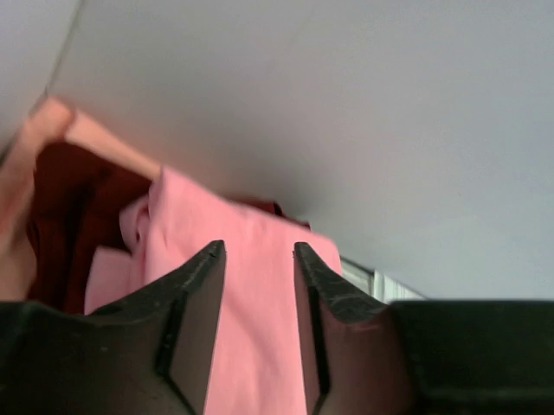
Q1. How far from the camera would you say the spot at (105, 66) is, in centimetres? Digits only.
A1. 22.9

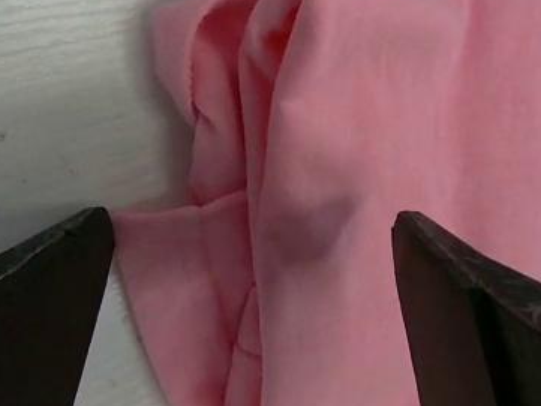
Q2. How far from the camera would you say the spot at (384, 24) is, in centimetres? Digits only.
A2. 14.4

